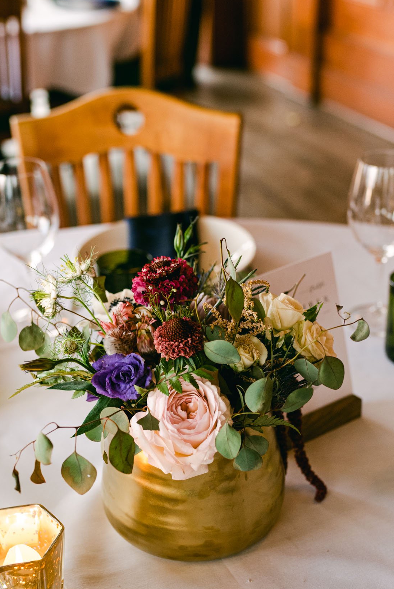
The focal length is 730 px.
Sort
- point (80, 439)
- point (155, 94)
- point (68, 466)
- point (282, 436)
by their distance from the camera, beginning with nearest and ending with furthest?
point (68, 466)
point (282, 436)
point (80, 439)
point (155, 94)

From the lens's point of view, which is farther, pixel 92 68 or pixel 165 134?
pixel 92 68

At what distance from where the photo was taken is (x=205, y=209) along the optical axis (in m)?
1.52

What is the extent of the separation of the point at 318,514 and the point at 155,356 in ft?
0.87

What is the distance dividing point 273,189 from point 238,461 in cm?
320

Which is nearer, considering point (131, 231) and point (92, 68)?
point (131, 231)

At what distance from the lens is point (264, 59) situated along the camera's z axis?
5.48m

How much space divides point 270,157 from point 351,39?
1.02 metres

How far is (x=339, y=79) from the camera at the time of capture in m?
4.62

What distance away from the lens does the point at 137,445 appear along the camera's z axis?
567 millimetres

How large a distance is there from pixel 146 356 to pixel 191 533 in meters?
0.17

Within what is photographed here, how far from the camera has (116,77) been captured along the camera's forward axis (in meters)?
3.66

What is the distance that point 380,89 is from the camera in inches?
167

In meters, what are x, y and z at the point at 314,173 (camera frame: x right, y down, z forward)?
(0.61, -0.63, 3.82)

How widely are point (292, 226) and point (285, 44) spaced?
4191 millimetres

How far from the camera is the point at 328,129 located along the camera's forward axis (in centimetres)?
442

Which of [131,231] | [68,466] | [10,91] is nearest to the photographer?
[68,466]

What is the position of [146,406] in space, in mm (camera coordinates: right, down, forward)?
(-39, 87, 558)

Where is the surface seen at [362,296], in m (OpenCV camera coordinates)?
(0.24, 0.00, 1.07)

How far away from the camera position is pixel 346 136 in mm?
4281

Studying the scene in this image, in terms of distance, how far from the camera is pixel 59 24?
3023 millimetres

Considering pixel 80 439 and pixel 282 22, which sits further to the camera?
pixel 282 22

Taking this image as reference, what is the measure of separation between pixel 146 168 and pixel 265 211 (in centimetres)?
87
